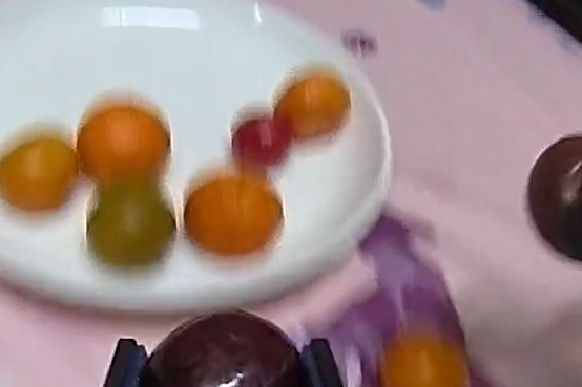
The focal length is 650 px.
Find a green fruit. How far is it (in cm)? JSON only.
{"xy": [132, 223], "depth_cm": 25.9}
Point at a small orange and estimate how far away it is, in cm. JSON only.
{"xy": [231, 214], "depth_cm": 27.3}
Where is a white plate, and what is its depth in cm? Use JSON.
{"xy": [27, 58], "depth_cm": 36.6}
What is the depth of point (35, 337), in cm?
25.4
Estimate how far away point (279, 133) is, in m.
0.324
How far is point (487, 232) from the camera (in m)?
0.340
